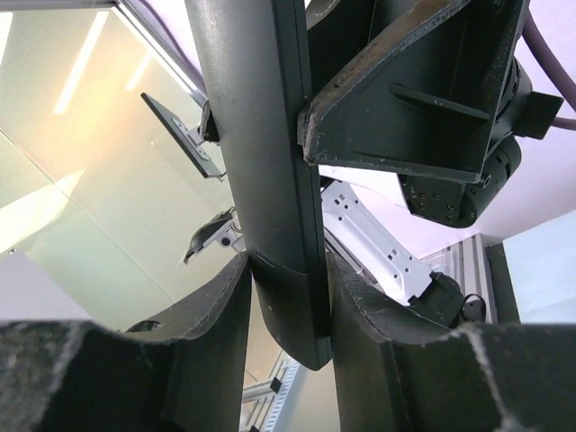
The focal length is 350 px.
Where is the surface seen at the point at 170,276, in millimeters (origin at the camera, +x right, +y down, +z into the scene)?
(-563, 271, 1627)

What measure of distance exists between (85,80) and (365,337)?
159.3cm

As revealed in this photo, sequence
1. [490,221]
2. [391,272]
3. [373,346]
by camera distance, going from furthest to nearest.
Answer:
[490,221] → [391,272] → [373,346]

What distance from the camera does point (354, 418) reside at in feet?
0.282

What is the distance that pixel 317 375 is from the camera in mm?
779

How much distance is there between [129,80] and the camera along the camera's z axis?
1.301 m

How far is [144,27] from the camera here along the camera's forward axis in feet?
2.595

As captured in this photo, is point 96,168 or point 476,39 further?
point 96,168

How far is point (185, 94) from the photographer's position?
89.1 centimetres

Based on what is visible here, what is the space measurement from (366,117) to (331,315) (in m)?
0.069

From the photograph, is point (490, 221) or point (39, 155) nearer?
point (490, 221)

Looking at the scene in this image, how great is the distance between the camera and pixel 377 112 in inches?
4.16

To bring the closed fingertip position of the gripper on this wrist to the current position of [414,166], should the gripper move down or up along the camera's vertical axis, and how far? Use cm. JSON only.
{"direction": "up", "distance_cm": 3.5}

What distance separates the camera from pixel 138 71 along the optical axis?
126.4 cm

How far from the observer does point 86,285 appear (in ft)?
5.472

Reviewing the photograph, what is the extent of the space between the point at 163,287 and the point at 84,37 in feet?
3.486

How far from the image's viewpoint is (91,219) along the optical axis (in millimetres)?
1562

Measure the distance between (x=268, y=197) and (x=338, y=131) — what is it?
0.030 m

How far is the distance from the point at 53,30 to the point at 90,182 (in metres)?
0.582

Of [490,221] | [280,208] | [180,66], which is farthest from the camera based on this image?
[180,66]

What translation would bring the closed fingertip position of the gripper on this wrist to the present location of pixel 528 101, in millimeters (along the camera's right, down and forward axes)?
(146, -89, 64)

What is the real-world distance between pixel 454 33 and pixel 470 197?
0.413 ft

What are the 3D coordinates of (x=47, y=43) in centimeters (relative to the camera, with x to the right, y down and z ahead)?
(-91.6, -65.4, 130.2)

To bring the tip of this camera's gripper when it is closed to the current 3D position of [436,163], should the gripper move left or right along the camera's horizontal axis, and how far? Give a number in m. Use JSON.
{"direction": "right", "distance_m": 0.057}

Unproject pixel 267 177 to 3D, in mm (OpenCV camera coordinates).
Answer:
(-7, -12, 105)

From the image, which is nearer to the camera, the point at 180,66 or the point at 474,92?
the point at 474,92

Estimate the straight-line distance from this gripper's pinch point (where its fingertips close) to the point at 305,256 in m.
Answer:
0.037
